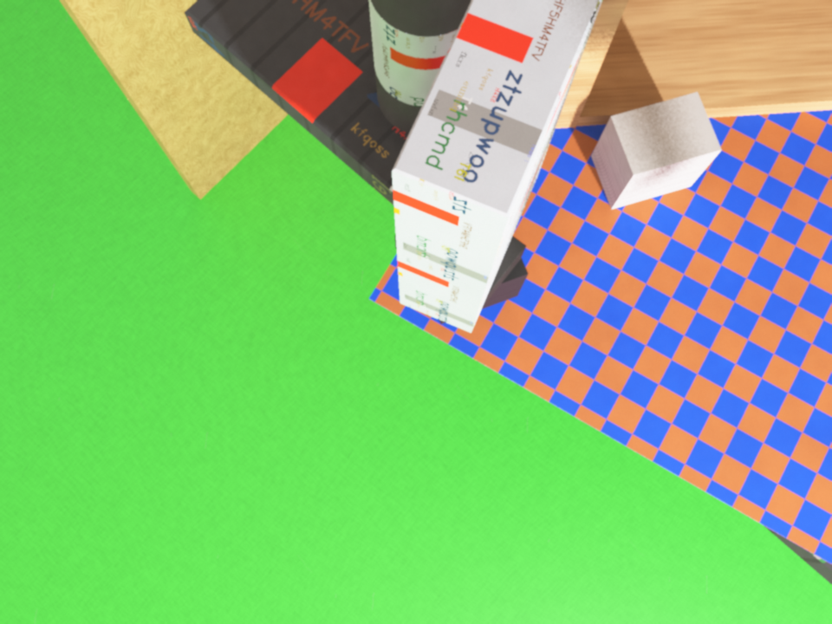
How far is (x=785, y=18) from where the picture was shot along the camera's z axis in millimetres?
539

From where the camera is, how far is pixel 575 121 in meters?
0.528

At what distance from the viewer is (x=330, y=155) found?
1.315 meters

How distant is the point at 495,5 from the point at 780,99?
0.320 m

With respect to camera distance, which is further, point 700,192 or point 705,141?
point 700,192

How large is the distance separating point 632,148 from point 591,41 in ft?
0.223

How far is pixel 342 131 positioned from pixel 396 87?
2.51 inches

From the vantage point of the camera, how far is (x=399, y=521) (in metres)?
1.189

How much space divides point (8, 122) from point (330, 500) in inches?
30.47

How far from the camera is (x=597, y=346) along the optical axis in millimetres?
503

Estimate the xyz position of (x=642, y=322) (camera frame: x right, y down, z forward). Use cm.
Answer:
(13.5, 0.6, 50.7)

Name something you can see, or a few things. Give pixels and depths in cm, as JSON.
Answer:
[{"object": "block", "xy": [654, 150], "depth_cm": 47.3}]

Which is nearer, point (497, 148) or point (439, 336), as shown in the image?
point (497, 148)

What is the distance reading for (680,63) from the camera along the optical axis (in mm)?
532

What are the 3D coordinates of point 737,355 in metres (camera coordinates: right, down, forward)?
(0.190, 0.026, 0.502)

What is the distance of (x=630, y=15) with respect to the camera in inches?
21.24

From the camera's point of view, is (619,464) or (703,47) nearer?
(703,47)

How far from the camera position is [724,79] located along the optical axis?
0.529m
